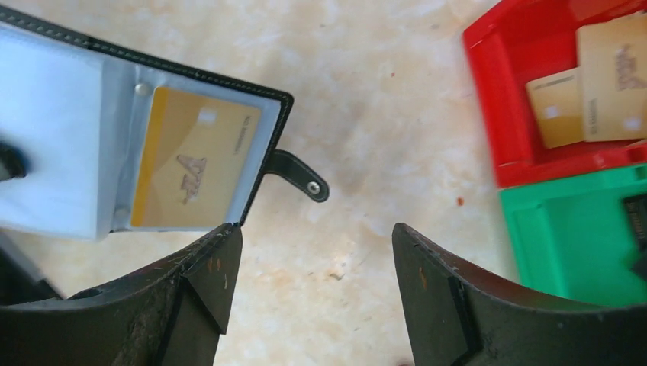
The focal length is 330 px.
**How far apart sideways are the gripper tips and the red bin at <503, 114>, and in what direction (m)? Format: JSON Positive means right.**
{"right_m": 0.126}

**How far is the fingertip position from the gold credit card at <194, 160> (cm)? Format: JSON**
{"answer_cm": 7.8}

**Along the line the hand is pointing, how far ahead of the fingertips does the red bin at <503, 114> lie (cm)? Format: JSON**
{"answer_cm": 9.9}

